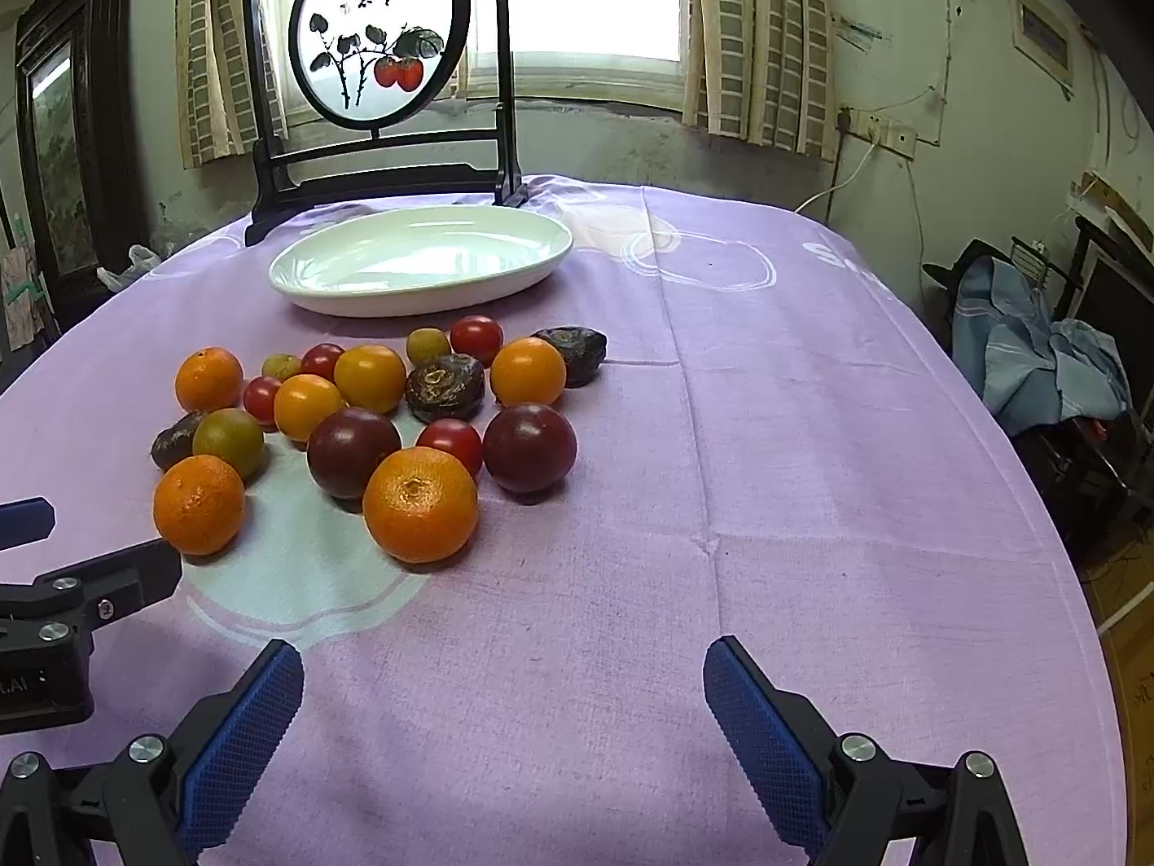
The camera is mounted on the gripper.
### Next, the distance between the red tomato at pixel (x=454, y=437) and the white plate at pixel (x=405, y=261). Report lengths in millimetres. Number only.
289

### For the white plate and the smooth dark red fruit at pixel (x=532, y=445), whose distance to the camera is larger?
white plate

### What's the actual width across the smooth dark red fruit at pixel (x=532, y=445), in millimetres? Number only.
38

